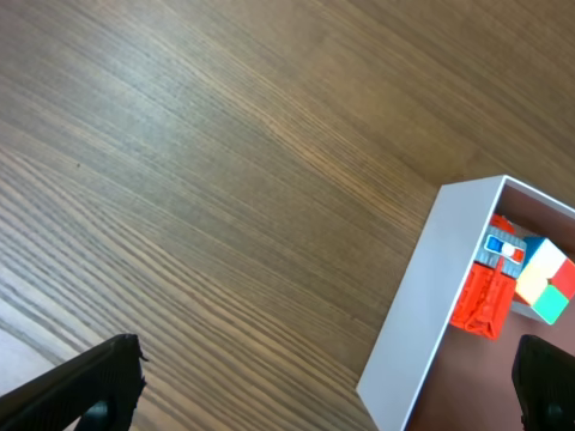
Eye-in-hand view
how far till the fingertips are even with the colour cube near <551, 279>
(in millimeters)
180
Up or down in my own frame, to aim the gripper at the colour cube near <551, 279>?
down
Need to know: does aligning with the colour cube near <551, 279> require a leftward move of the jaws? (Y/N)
N
